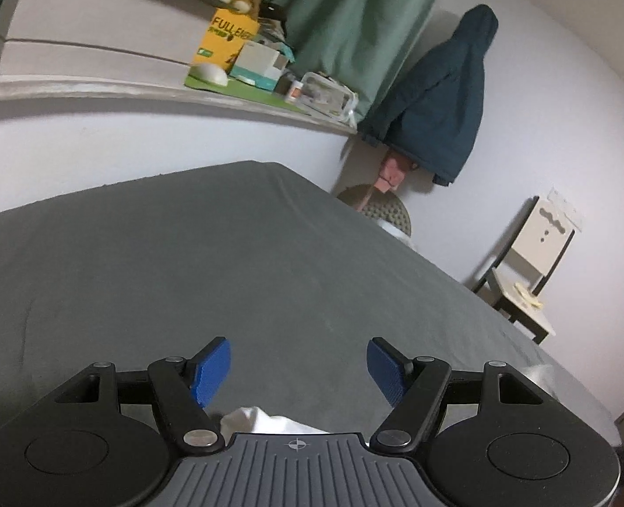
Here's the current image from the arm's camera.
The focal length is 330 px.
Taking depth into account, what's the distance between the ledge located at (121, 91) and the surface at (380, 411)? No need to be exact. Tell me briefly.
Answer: My estimate is 47 cm.
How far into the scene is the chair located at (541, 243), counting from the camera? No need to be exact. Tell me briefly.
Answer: 164 cm from the camera.
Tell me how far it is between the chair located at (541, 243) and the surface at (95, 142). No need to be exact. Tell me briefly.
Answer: The distance is about 212 cm.
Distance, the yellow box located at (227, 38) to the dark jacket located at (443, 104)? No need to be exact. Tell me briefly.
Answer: Best guess: 101 cm.
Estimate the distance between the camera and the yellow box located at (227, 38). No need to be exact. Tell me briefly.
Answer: Approximately 89 cm.
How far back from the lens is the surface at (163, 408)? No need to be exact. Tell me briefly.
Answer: About 7 cm.
